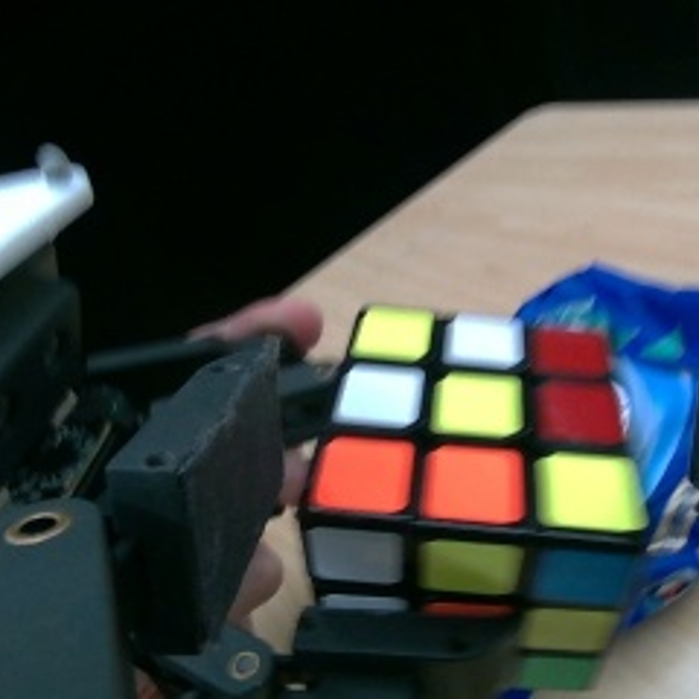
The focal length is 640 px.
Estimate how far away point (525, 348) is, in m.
0.131
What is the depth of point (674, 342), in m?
0.292
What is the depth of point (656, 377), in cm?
26.5
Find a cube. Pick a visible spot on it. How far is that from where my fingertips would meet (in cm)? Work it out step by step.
Where the fingertips would meet: at (484, 386), depth ~ 11.2 cm
Cube: at (476, 467), depth ~ 10.6 cm
Ahead = object depth - fingertip depth = 10.6 - 11.2 = -0.6 cm
Right of the fingertips ~ -0.2 cm
Down from the fingertips ~ 1.3 cm
Total distance = sqrt(ahead**2 + right**2 + down**2) = sqrt((-0.6)**2 + (-0.2)**2 + 1.3**2) = 1.4 cm
